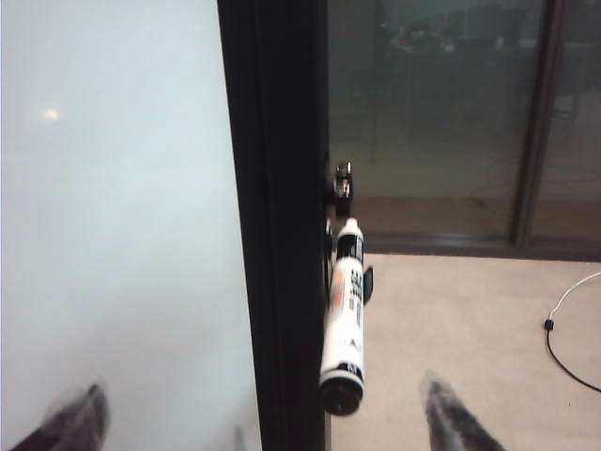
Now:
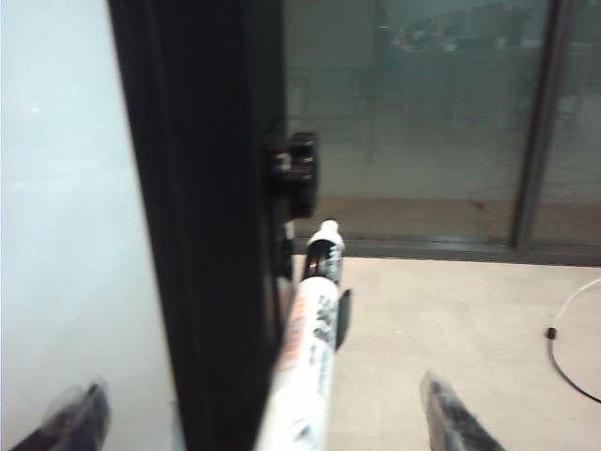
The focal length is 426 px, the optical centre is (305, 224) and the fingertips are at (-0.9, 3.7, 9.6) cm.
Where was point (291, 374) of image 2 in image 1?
[340, 315]
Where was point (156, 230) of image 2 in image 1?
[250, 228]
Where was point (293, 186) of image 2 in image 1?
[339, 201]
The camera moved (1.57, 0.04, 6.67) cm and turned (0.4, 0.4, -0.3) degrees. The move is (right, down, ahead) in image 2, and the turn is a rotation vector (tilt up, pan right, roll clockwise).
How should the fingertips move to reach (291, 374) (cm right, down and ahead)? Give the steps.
Match in image 1: (340, 315)
Lens distortion: small
Without the rotation = (340, 315) rotated by (-0.4, -0.4, 0.3) degrees = (337, 318)
Parallax in y = 318 - 374 = -56 px
Pixels from centre = 318 - 224 = 94 px
Depth = (focal length × move down - pixels from centre × move ahead) / parallax = (426 × 0.04 - 94 × 6.67) / (-56) = (17.04 - 626.98) / (-56) = -609.94 / (-56) = 10.9 cm
Right of the camera = (x - centre x) × depth / focal length = (291 - 305) × 10.9 / 426 = -0.4 cm
Down from the camera = (y - centre y) × depth / focal length = (374 - 224) × 10.9 / 426 = 3.8 cm
Offset = (right, down, depth) - fingertips = (-0.4, 3.8, 10.9) - (-0.9, 3.7, 9.6) = (0.5, 0.1, 1.3) cm
Between the fingers? maybe
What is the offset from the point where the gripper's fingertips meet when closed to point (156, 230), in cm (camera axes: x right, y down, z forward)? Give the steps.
Match in image 1: (250, 228)
Lens distortion: small
Without the rotation = (250, 228) rotated by (-0.4, -0.4, 0.3) degrees = (247, 231)
Parallax in x = 247 - 156 = 91 px
Pixels from centre = 247 - 305 = -58 px
Depth = (focal length × move right - pixels from centre × move ahead) / parallax = (426 × 1.57 - (-58) × 6.67) / 91 = (668.82 - (-386.86)) / 91 = 1055.68 / 91 = 11.6 cm
Right of the camera = (x - centre x) × depth / focal length = (156 - 305) × 11.6 / 426 = -4.1 cm
Down from the camera = (y - centre y) × depth / focal length = (230 - 224) × 11.6 / 426 = 0.2 cm
Offset = (right, down, depth) - fingertips = (-4.1, 0.2, 11.6) - (-0.9, 3.7, 9.6) = (-3.2, -3.5, 2.0) cm
Between the fingers? no
